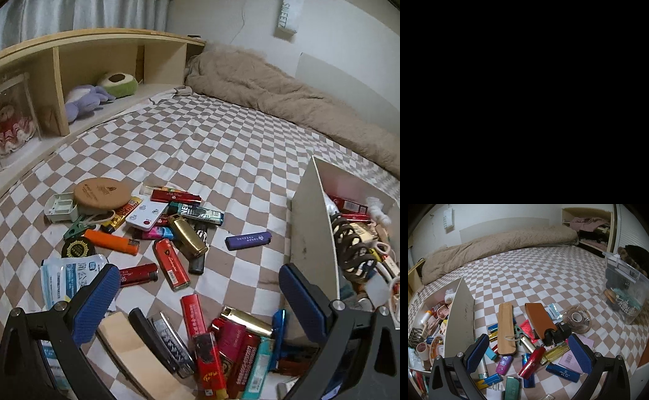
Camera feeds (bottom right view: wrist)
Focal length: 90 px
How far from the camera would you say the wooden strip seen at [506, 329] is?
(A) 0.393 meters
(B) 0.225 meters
(B)
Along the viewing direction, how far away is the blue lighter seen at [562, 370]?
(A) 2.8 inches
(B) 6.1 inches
(B)
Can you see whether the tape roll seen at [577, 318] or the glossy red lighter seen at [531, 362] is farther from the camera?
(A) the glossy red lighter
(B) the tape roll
(B)
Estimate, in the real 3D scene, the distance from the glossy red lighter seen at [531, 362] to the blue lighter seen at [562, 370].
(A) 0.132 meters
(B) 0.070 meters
(B)
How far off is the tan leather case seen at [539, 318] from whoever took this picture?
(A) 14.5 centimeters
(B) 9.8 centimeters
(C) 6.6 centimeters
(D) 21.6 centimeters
(D)
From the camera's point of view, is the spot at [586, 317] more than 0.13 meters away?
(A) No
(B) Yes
(B)
